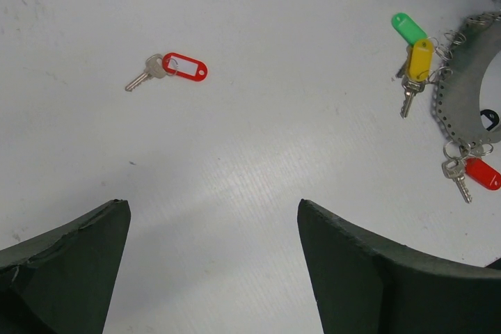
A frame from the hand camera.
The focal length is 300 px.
Is it wrong to say that the yellow tag located at (422, 51) sits right of the red-tagged key located at (191, 67) from the camera's point of view?
1) no 2) yes
1
To shift a zoomed-in viewing window from the red-tagged key located at (191, 67) over to the yellow tag located at (422, 51), would the window move left or right?
1) left 2) right
2
